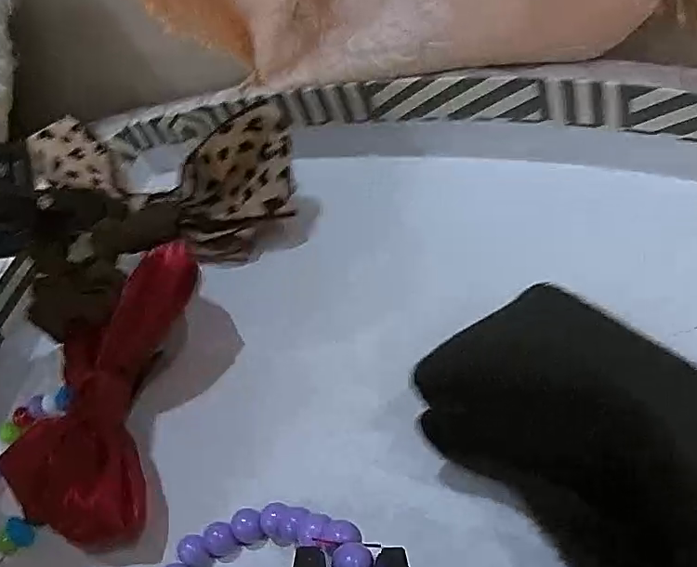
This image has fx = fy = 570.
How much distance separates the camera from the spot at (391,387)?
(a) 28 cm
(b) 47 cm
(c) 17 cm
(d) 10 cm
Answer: c
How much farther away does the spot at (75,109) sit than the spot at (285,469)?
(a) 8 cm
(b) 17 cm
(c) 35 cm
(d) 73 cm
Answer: c
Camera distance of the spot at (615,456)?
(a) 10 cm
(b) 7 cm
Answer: a
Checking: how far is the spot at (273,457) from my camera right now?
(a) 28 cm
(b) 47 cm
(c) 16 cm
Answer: c
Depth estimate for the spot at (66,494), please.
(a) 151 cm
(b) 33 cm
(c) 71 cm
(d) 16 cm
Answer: d
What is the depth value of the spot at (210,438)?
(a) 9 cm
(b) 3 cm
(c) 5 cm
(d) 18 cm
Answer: d
